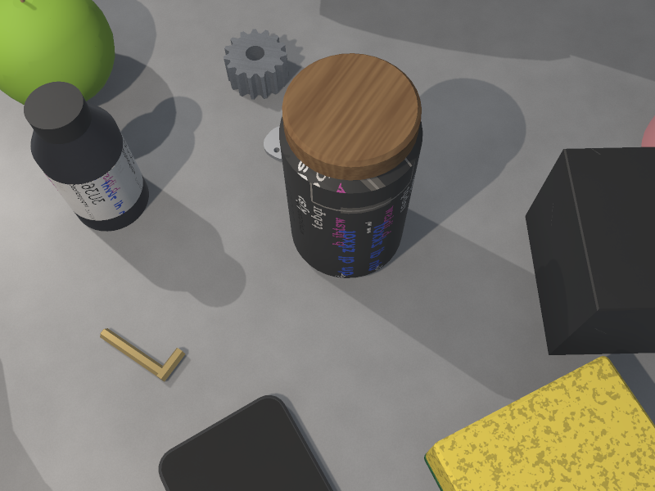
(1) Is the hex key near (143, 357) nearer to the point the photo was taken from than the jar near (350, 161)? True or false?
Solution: false
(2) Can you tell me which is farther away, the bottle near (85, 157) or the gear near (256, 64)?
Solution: the gear
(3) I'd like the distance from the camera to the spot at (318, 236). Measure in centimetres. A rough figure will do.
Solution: 35cm
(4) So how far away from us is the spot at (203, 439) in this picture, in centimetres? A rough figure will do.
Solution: 35cm
